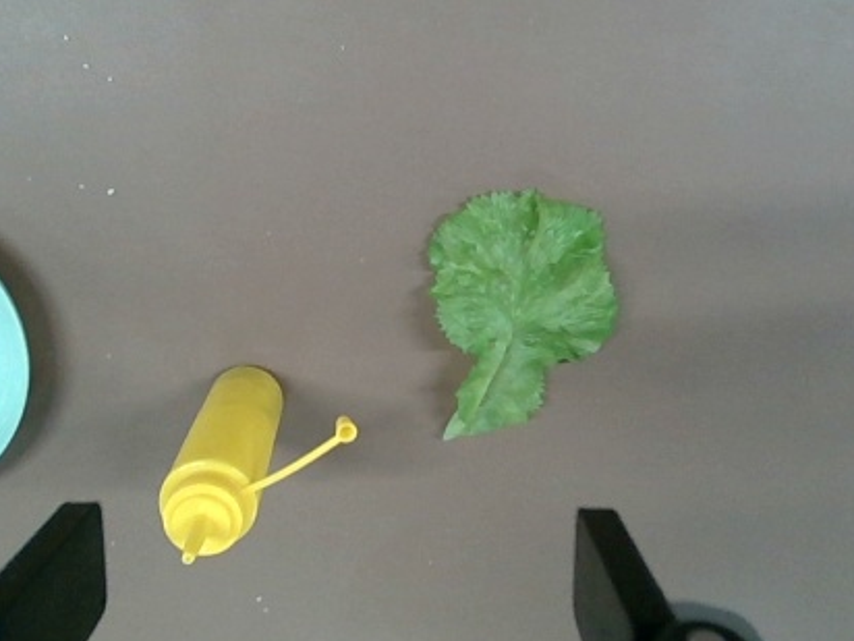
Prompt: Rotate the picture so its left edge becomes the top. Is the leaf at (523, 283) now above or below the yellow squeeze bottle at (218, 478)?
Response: below

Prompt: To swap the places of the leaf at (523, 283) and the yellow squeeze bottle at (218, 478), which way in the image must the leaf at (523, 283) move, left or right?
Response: left

